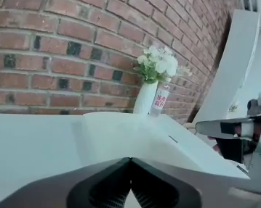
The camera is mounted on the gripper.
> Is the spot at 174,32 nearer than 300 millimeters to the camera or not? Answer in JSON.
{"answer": false}
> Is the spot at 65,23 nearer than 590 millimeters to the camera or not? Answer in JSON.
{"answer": true}
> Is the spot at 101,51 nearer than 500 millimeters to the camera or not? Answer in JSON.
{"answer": true}
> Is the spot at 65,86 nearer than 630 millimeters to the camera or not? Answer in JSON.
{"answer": true}
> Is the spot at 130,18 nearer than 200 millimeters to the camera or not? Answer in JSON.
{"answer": false}
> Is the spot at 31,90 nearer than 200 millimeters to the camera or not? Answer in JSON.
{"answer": false}
